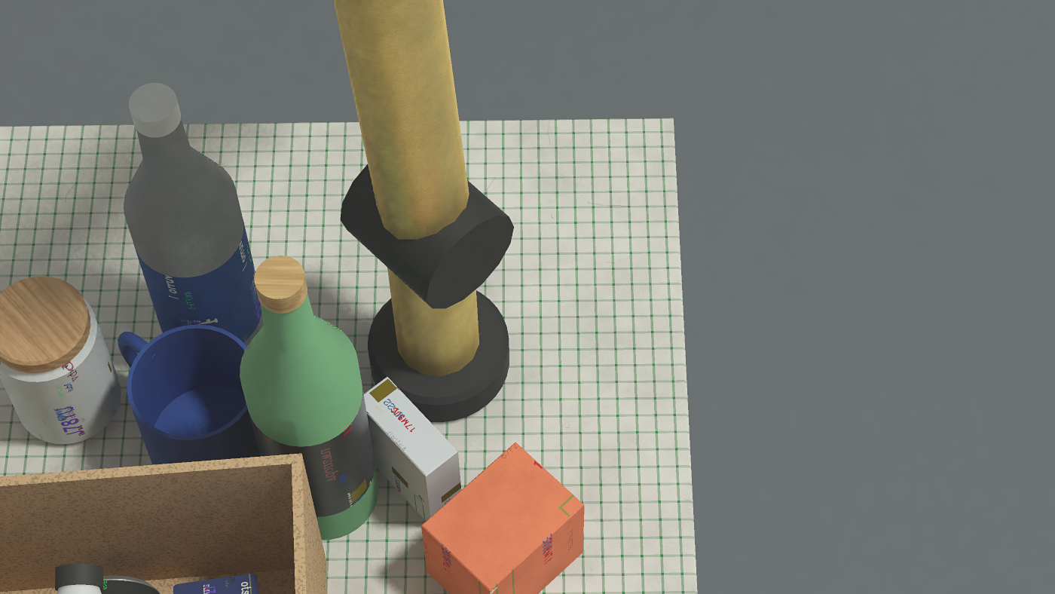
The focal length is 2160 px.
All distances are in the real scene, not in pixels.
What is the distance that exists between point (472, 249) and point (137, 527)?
0.290m

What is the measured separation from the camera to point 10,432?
157.2cm

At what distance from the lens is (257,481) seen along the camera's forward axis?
4.552ft

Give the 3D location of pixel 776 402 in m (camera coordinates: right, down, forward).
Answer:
(0.299, 0.127, 2.601)

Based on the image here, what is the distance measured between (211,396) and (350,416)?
0.712ft

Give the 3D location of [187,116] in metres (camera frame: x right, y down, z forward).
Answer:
(-0.443, -0.235, 2.819)

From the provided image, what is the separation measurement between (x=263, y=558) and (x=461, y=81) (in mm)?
1429

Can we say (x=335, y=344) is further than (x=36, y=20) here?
No

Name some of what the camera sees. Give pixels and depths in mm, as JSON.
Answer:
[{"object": "jar", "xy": [56, 361], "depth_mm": 1467}, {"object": "mug", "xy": [189, 394], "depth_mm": 1582}]

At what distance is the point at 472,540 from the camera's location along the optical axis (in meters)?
1.438

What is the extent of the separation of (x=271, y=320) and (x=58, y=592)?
0.753ft

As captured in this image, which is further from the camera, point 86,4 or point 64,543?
point 86,4

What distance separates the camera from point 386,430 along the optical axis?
58.08 inches

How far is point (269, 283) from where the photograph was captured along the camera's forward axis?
50.53 inches

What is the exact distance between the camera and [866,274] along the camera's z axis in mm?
2689

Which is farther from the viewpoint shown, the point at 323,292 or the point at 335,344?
the point at 323,292

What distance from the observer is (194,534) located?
1.449 meters

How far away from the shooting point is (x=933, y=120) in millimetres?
2804
